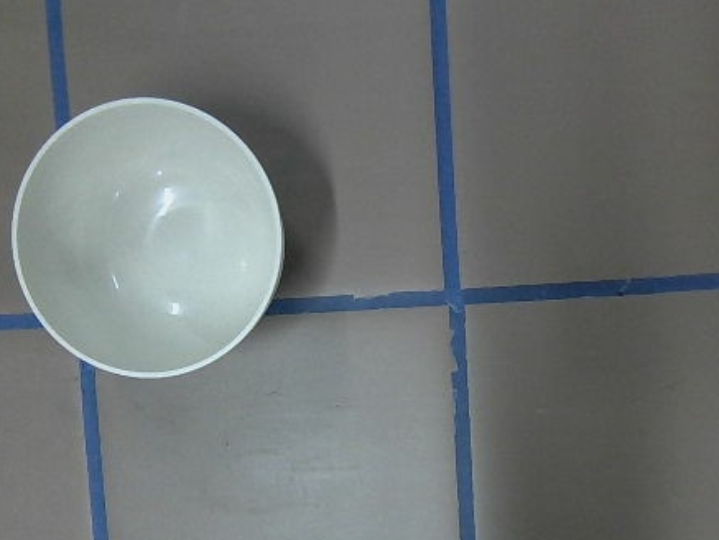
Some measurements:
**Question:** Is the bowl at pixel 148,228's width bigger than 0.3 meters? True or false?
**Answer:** false

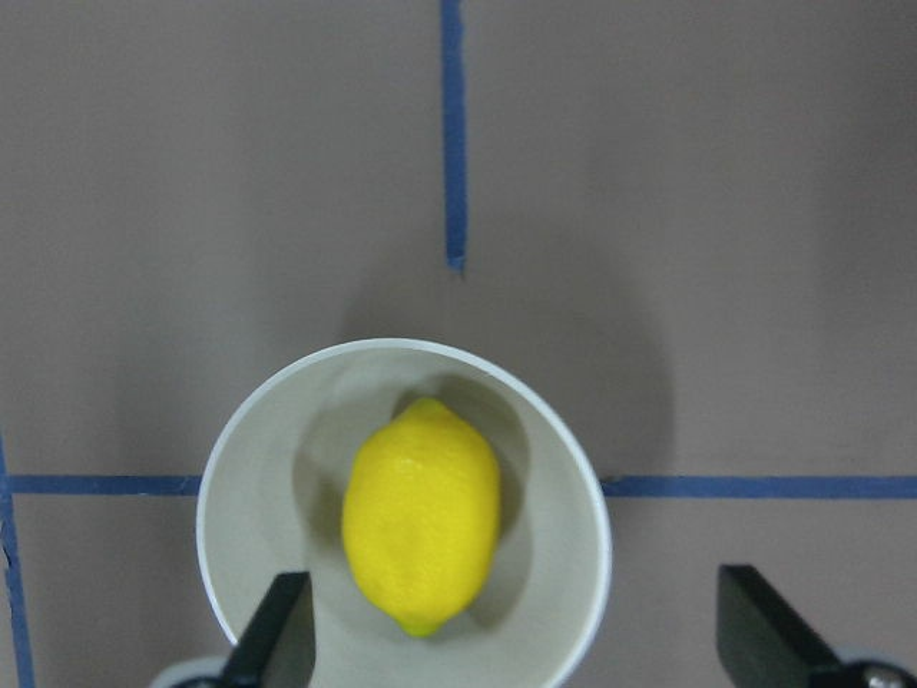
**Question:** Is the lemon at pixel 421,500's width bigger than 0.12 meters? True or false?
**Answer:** false

